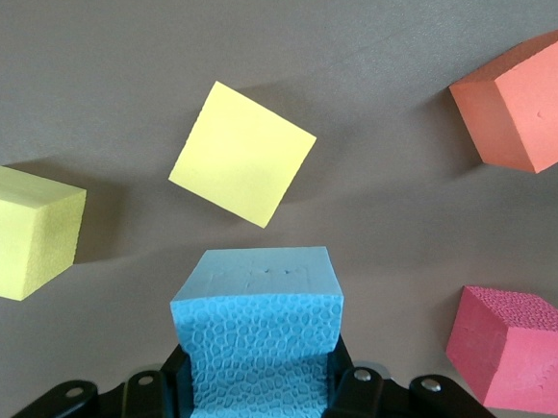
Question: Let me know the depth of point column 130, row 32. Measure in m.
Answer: 0.245 m.

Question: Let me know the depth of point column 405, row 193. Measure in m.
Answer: 0.270 m.

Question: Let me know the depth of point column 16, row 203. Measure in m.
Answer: 0.212 m.

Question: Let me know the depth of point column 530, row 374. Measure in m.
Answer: 0.237 m.

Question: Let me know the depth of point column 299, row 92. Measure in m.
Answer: 0.254 m.

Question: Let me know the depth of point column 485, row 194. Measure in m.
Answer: 0.270 m.

